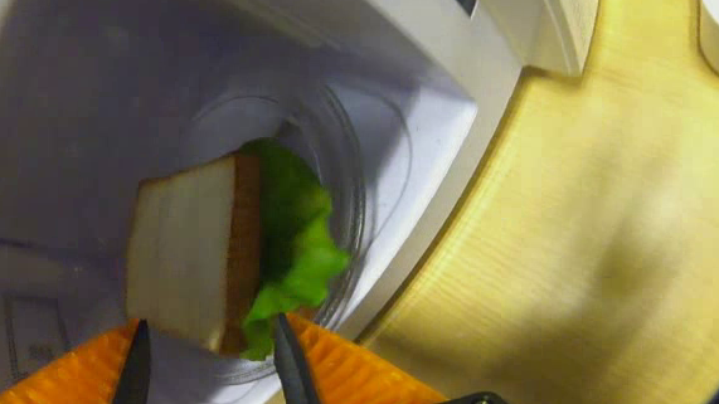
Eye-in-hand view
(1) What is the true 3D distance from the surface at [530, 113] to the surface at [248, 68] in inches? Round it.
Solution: Around 8 inches.
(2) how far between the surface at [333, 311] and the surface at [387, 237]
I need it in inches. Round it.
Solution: Around 2 inches.
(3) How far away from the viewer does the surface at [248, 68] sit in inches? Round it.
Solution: Around 10 inches.
